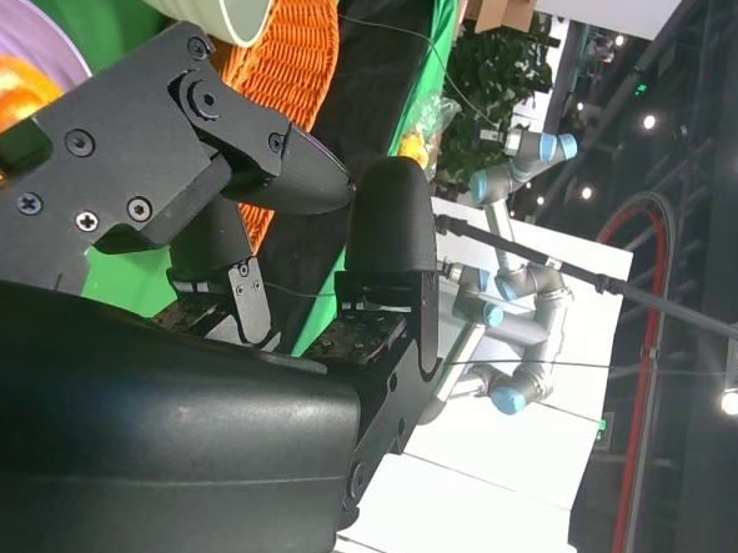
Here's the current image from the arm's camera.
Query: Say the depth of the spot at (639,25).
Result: The spot at (639,25) lies at roughly 2.58 meters from the camera.
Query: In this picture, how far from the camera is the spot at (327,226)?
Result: The spot at (327,226) has a depth from the camera of 0.99 meters.
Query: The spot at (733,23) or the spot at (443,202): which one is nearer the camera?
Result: Looking at the spot at (733,23) and the spot at (443,202), the camera sits closer to the spot at (443,202).
